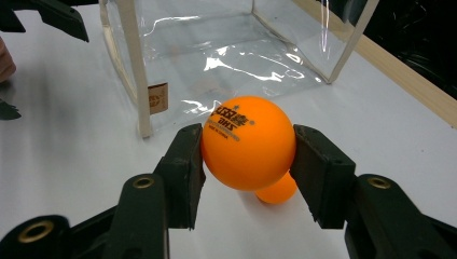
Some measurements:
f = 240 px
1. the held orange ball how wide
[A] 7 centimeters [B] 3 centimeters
[B] 3 centimeters
